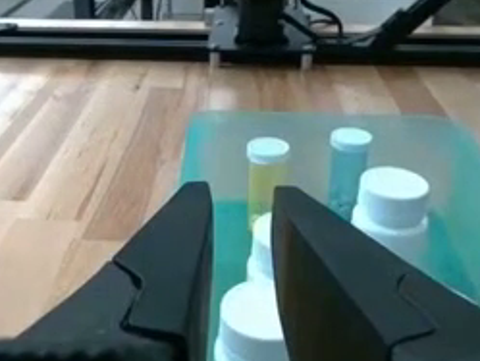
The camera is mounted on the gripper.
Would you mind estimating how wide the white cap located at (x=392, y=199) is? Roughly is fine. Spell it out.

four centimetres

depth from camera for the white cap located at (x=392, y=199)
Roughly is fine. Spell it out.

thirty-three centimetres

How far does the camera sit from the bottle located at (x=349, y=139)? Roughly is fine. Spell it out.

forty-two centimetres

